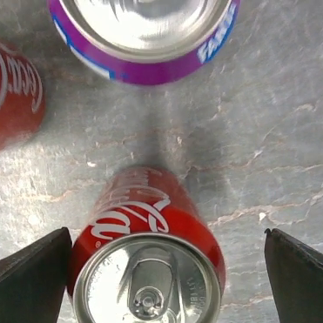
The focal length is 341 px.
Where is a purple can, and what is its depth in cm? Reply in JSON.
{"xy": [146, 29], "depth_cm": 10.1}
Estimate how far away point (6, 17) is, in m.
0.195
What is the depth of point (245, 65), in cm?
21.3
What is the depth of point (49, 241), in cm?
12.6
